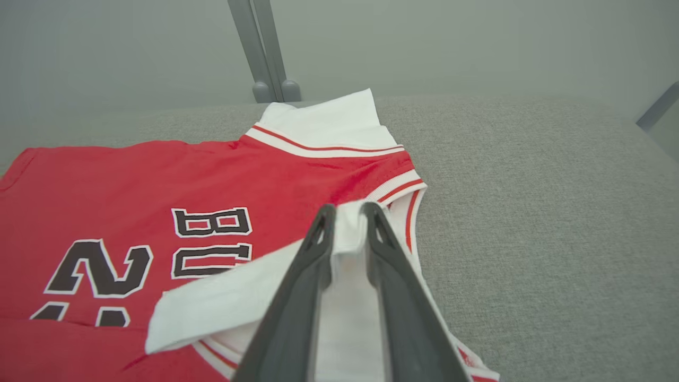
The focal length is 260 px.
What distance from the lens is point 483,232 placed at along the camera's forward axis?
7.97 inches

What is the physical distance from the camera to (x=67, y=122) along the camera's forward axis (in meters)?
0.325

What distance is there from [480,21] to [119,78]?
0.775m

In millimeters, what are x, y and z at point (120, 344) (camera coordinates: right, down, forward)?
(-135, 95, 156)

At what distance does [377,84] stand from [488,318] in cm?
53.4

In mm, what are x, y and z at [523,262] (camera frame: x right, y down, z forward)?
(134, 52, 187)

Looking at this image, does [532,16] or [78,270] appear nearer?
[78,270]

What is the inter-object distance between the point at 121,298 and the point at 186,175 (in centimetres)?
11.1

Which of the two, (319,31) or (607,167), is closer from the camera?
(607,167)

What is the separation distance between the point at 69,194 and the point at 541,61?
0.800 m

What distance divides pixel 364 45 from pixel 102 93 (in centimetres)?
62.4

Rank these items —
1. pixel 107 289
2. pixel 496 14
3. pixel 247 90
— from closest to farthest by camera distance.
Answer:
pixel 107 289
pixel 496 14
pixel 247 90

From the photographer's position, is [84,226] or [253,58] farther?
[253,58]

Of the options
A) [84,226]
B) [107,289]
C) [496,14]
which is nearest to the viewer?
[107,289]

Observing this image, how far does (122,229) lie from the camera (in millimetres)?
210

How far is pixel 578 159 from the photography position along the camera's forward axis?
0.818 feet

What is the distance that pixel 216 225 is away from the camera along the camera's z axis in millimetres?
208

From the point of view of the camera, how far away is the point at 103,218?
21.7 centimetres

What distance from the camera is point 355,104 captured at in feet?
0.931

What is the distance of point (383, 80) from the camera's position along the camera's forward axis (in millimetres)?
584

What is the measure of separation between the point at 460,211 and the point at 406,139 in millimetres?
95

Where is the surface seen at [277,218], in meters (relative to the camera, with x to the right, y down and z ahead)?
(-0.049, 0.023, 0.209)

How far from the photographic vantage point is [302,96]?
61.8 cm
